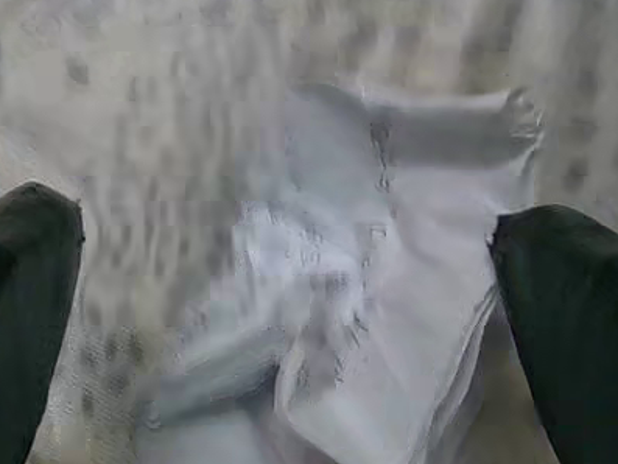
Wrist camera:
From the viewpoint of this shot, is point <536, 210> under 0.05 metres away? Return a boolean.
False
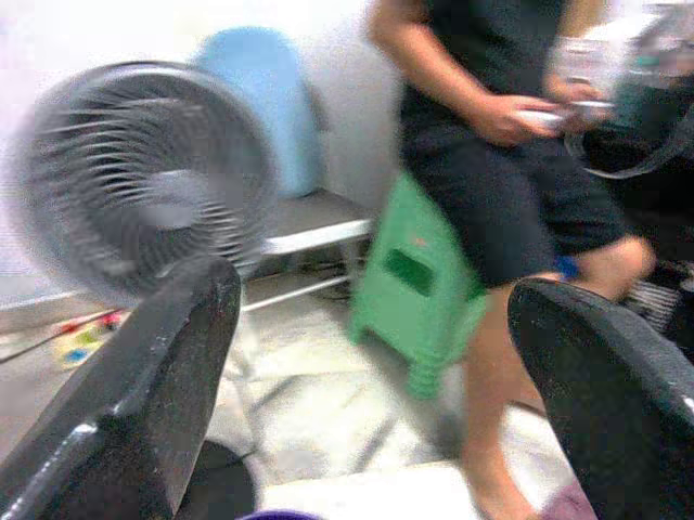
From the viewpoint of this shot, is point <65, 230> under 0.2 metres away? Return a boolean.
False
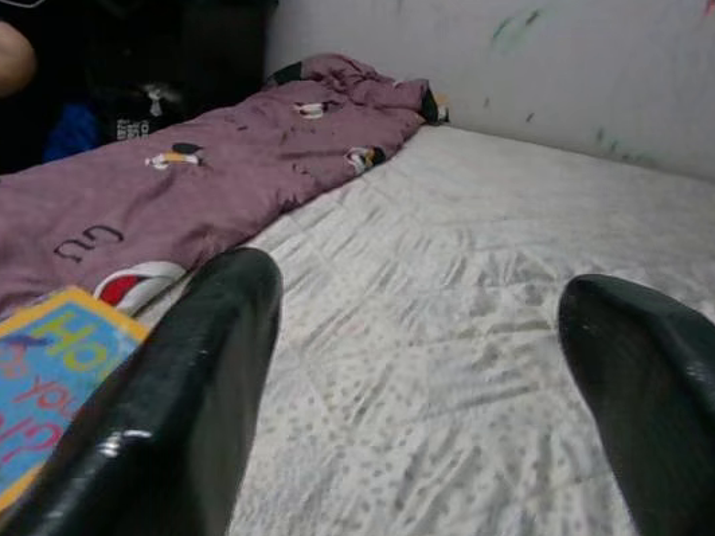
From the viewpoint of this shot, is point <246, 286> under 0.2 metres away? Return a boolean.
True
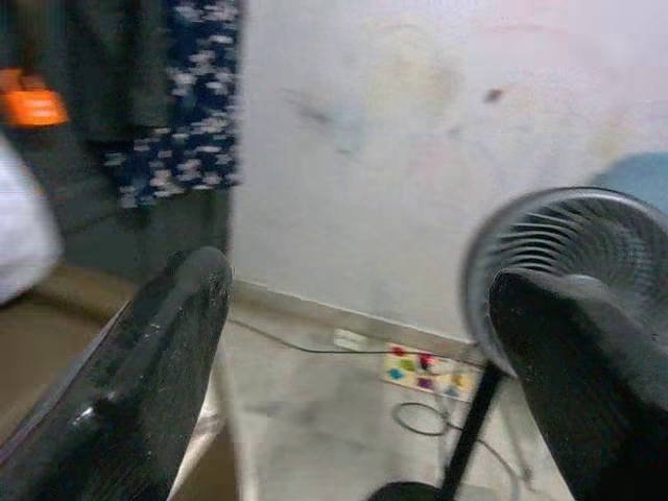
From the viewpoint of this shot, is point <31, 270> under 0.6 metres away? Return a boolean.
True
